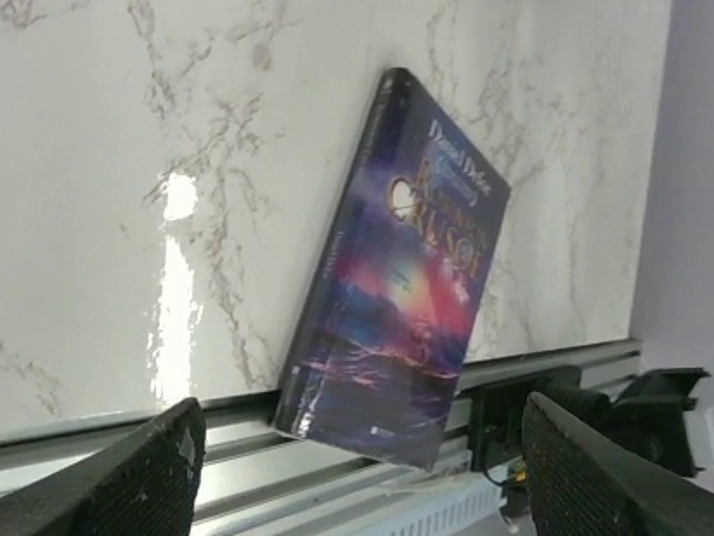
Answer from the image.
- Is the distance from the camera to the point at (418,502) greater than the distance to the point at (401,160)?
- Yep.
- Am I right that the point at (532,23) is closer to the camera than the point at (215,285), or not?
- Nope.
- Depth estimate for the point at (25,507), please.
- 3 in.
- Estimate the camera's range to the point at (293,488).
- 15 in.
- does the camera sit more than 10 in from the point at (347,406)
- Yep.
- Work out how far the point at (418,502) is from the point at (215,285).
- 10 in.
